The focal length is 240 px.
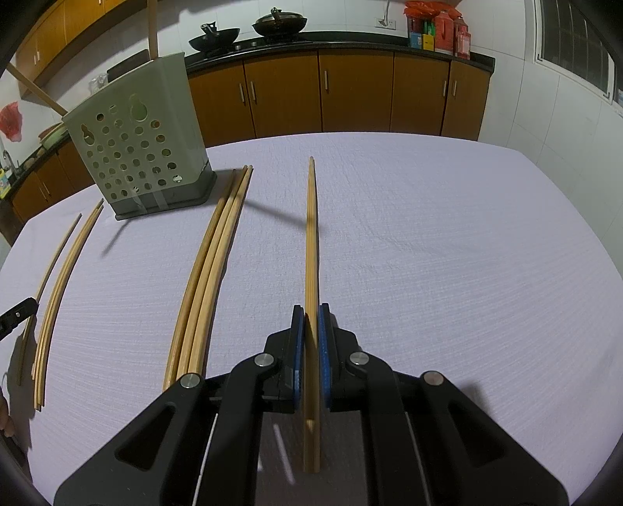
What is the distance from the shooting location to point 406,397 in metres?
0.062

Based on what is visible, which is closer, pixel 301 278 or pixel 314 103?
pixel 301 278

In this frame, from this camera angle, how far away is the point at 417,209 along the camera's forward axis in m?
0.192

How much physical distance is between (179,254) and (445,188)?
0.255 metres

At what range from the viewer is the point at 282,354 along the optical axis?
8.3 centimetres

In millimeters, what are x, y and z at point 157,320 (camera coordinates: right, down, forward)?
(-104, 46, 134)

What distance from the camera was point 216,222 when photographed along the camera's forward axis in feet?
0.629

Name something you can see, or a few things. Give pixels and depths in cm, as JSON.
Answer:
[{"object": "holder", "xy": [144, 146], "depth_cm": 15.7}]

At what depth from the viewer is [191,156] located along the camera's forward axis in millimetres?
184

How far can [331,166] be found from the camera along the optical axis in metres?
0.242

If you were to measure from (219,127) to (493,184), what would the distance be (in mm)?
1338

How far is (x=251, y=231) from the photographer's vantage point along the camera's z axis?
18.3 centimetres

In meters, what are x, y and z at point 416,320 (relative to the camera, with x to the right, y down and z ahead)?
(0.061, 0.040, 0.127)

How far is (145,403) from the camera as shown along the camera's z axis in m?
0.095

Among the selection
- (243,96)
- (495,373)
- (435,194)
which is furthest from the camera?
(243,96)

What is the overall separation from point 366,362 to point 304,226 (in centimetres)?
12.6

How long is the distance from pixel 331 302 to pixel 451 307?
0.076 meters

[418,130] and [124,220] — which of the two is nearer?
[124,220]
